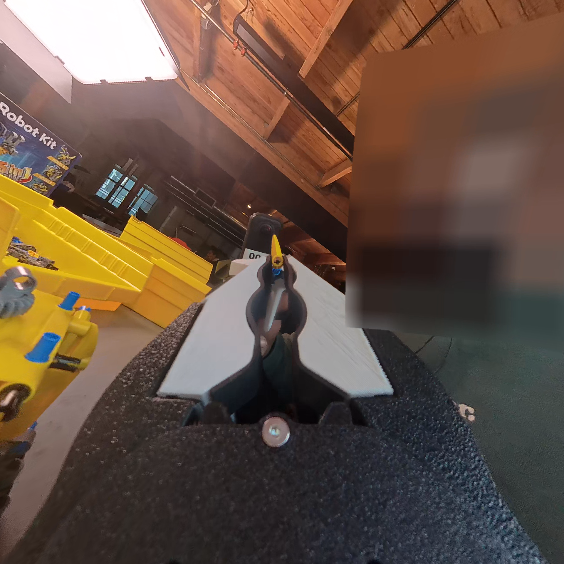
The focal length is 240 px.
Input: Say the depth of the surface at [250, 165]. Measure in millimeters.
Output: 4154 millimeters
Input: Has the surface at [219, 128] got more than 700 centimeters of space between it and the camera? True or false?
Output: false
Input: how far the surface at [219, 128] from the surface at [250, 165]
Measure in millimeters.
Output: 753 millimeters
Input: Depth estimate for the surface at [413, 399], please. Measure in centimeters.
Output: 6.3 centimeters
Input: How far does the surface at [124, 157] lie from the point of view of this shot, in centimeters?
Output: 443.1 centimeters
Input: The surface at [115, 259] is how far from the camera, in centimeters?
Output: 43.4 centimeters
